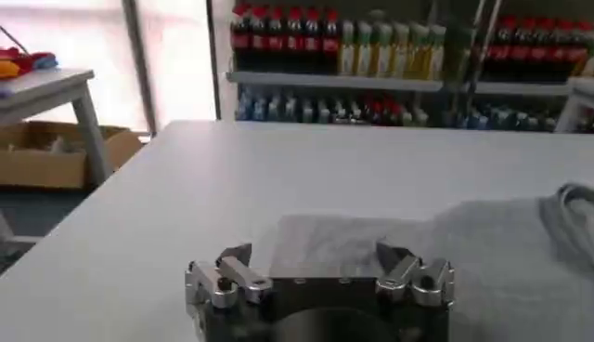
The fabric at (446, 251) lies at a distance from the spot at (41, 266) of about thirty-four centimetres.
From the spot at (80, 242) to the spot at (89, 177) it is one hundred seventy-two centimetres.
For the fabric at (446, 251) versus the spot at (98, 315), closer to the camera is the spot at (98, 315).
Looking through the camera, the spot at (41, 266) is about twenty-five centimetres away.
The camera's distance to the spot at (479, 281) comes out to twenty-four centimetres.
